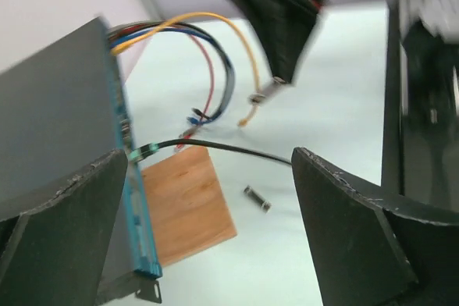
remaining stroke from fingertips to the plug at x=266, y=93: 0.16 meters.
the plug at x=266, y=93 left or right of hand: Right.
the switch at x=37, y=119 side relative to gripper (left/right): Left.
